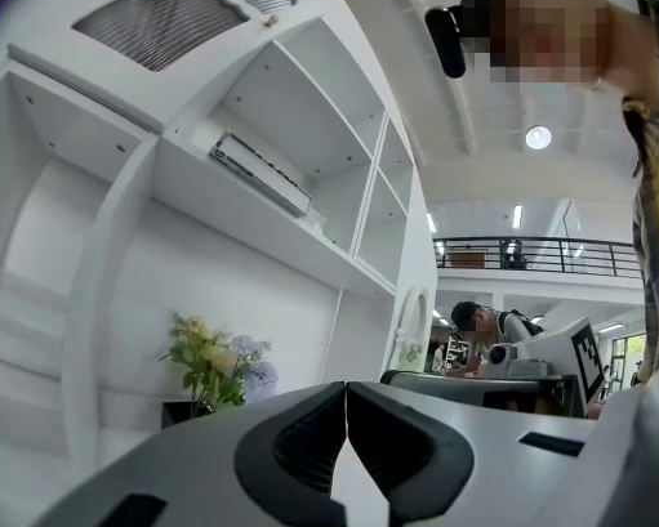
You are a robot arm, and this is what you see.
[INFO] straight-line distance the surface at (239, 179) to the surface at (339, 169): 402 millimeters
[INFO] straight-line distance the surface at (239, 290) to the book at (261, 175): 326 millimeters
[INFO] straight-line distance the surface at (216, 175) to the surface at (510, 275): 4093 millimeters
